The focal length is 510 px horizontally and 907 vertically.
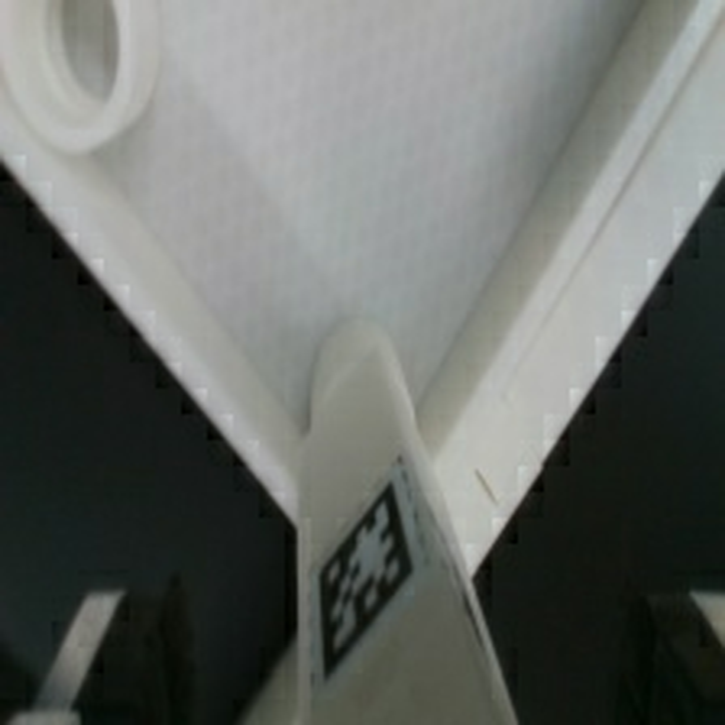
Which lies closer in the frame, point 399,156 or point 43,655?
point 399,156

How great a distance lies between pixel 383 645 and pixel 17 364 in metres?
0.143

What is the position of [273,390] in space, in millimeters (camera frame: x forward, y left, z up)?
(178, 33, -7)

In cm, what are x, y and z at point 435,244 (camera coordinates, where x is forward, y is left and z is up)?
(17.5, -2.3, 2.2)

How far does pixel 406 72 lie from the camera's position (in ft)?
0.535

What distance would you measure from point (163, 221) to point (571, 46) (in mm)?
136

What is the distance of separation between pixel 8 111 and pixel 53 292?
0.044 m

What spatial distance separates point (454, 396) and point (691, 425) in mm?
107

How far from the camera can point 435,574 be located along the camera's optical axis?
93mm

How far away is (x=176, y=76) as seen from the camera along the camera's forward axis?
15.5 centimetres

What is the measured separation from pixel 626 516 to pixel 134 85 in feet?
0.650

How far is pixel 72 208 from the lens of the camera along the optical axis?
0.134 meters

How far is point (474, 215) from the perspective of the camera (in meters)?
0.175

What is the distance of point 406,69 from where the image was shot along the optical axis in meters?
0.163

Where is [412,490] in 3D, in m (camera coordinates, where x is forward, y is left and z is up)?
(0.108, -0.010, -0.016)

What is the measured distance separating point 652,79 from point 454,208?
61mm

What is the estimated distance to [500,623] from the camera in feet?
0.697

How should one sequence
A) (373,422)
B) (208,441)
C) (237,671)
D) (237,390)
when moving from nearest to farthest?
(373,422) < (237,390) < (208,441) < (237,671)

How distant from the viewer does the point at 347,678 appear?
0.092 meters

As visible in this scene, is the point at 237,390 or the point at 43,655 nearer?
the point at 237,390

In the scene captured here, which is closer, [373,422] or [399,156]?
[373,422]

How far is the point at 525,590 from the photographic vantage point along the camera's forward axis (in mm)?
211

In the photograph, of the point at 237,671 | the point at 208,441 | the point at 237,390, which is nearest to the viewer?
the point at 237,390
